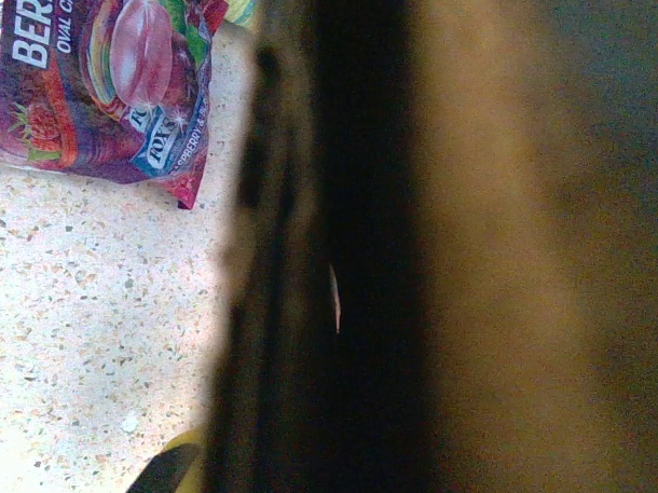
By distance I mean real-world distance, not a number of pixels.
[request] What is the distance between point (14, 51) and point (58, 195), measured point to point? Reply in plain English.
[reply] Looks like 65 millimeters.
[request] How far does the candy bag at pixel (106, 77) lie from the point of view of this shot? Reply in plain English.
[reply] Depth: 180 millimeters.
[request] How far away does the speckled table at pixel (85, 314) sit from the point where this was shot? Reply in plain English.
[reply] Maybe 201 millimeters.
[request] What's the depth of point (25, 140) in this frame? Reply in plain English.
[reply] It's 162 millimeters away.
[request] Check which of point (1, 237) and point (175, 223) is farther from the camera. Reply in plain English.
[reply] Point (175, 223) is farther.
